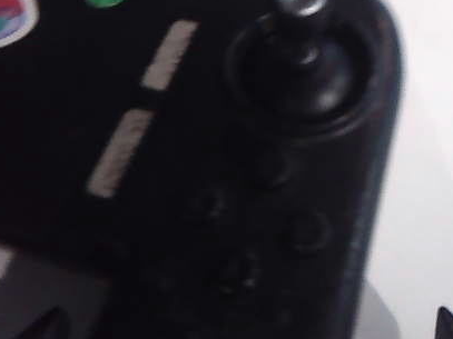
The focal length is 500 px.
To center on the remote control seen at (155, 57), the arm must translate left.
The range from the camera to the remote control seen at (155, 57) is 105 mm.
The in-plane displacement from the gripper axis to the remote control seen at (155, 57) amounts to 21 mm to the left and 37 mm up.
